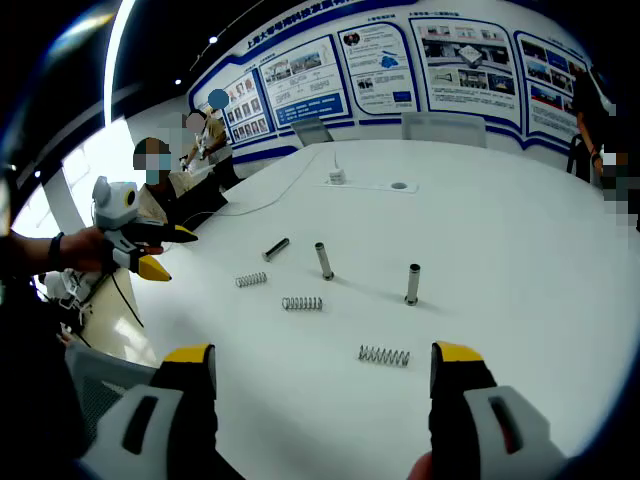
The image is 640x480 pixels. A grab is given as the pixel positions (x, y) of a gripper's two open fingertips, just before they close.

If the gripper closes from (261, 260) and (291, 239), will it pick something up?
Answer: Yes

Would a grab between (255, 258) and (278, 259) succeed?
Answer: Yes

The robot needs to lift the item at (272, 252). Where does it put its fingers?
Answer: [[260, 263], [292, 238]]

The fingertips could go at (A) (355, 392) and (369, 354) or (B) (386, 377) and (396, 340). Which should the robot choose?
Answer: B

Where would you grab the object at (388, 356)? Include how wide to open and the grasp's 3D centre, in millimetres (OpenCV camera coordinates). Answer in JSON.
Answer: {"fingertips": [[349, 353], [418, 355]], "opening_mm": 72, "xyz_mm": [60, 110, 188]}

